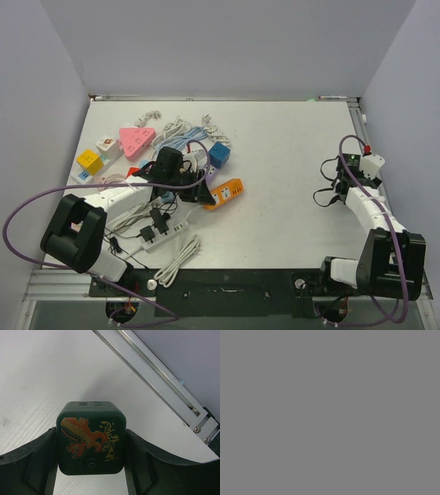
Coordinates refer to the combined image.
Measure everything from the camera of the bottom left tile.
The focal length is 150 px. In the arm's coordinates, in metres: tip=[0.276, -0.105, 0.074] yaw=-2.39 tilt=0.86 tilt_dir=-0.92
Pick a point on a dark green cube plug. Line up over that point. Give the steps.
Dark green cube plug: at (87, 416)
Spot straight below the gripper: (91, 430)
Offset right in the picture ≈ -0.007 m
Offset up in the picture ≈ 0.016 m
Picture right, in the arm's axes = (cos(yaw), sin(yaw)) = (cos(-2.39), sin(-2.39)) = (-0.731, -0.683)
Picture up, in the arm's axes = (-sin(yaw), cos(yaw)) = (0.683, -0.731)
Move = offset right × picture right + offset up × picture up = -0.007 × (-0.731, -0.683) + 0.016 × (0.683, -0.731) = (0.016, -0.007) m
Target = tip + move = (0.276, -0.105) + (0.016, -0.007) = (0.292, -0.112) m
Length of the move = √(0.016² + (-0.007)²) = 0.017 m
Already lined up (within 0.02 m)? 0.017 < 0.02, so yes
